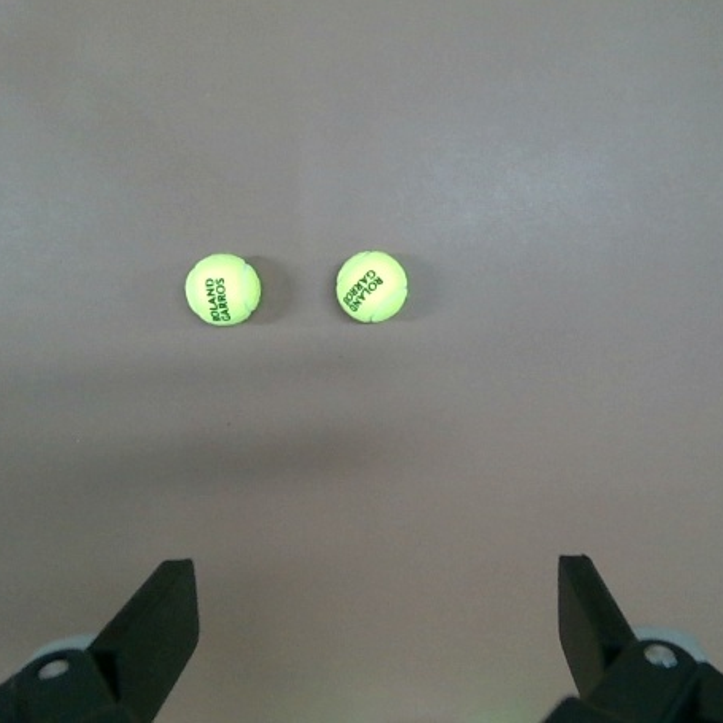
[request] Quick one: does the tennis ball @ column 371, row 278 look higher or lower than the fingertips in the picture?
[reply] Higher.
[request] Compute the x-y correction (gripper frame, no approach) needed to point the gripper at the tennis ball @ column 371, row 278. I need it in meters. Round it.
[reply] Left: 0.03 m, up: 0.07 m.
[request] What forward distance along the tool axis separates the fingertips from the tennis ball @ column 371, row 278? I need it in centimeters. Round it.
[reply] Approximately 41 cm.
